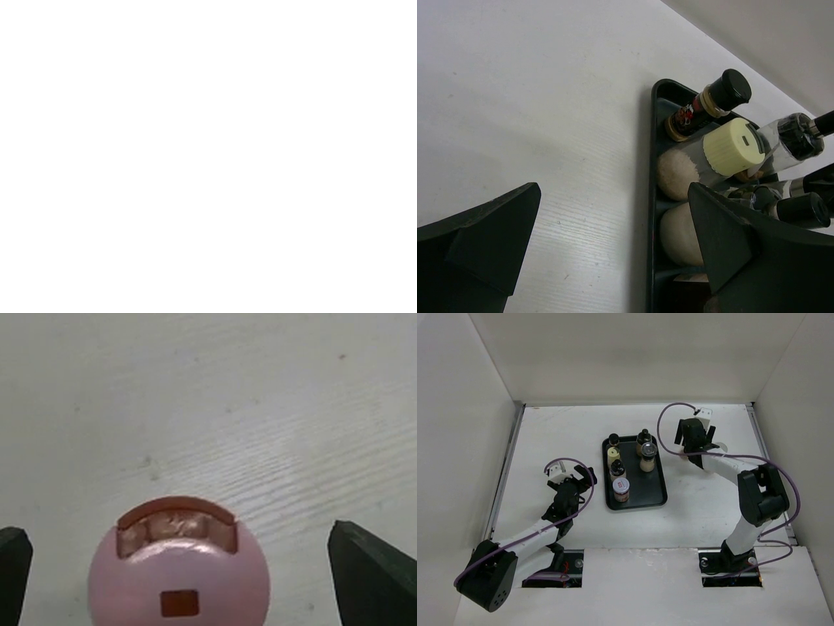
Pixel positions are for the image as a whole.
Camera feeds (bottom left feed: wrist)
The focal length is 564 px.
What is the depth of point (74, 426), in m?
0.260
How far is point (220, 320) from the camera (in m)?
0.272
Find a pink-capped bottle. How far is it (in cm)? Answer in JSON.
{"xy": [177, 603], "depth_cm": 14.0}
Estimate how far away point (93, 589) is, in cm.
14.2
